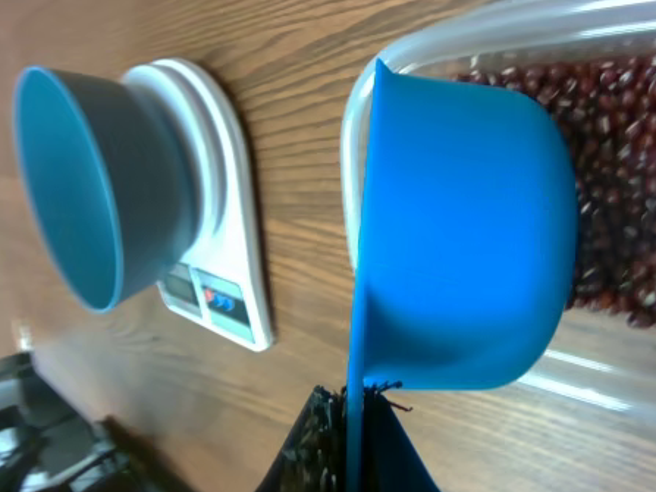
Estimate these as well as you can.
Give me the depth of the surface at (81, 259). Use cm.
39.3 centimeters
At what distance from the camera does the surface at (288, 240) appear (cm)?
33.9 centimeters
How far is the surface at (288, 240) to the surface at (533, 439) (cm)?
19.7 centimeters
